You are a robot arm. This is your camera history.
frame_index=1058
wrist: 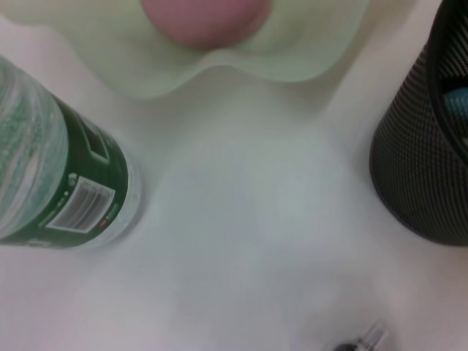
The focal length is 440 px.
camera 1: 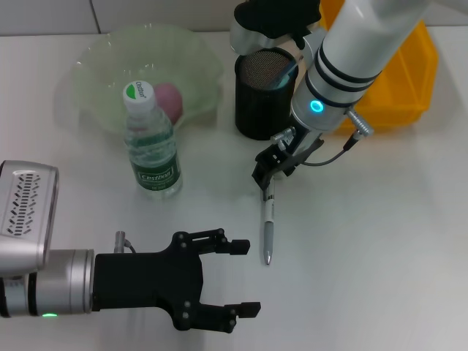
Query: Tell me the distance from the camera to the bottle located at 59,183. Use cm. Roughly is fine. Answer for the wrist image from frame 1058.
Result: 14 cm
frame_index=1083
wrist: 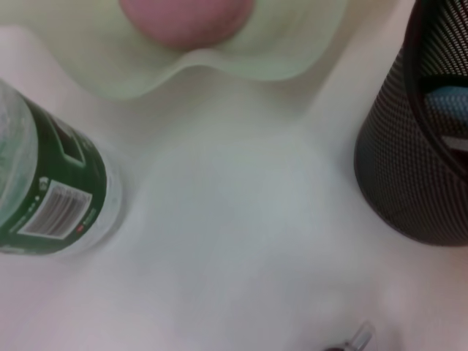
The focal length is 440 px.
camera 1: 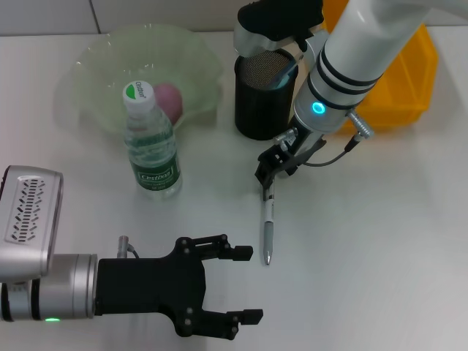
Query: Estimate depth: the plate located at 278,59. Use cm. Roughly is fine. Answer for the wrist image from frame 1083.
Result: 19 cm
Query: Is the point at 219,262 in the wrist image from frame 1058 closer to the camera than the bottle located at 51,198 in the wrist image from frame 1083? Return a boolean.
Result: false
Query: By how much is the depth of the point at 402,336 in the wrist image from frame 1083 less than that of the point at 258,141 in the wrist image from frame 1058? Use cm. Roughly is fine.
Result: 3 cm
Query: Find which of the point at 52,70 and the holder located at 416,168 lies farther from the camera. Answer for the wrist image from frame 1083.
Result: the point at 52,70
